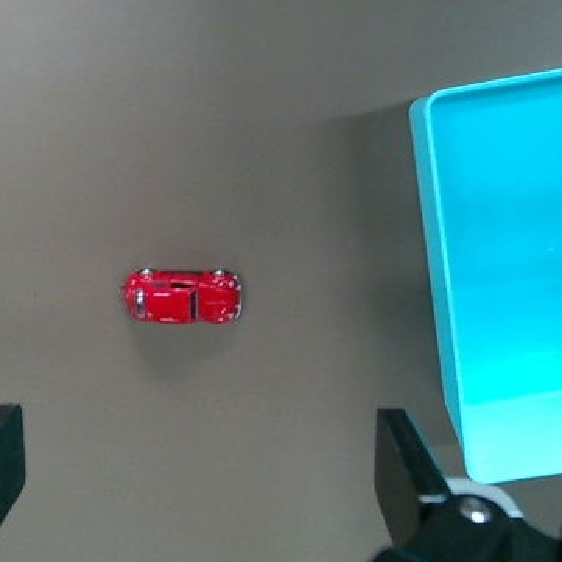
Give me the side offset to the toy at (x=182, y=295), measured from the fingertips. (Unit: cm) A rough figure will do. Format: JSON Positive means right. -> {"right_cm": -4}
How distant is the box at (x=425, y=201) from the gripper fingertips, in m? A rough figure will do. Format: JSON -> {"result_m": 0.39}
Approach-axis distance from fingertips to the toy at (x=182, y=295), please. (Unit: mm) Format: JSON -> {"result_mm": 345}
